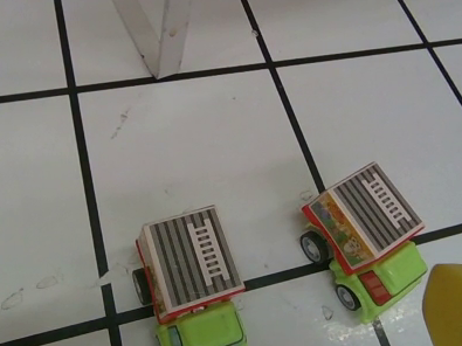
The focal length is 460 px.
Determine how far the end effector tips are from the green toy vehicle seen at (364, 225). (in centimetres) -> 9.1 cm.
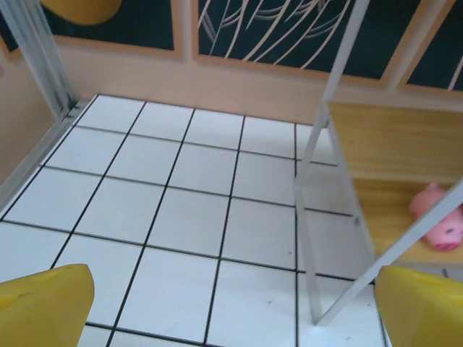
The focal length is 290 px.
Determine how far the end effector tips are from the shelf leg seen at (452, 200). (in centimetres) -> 13.4 cm.
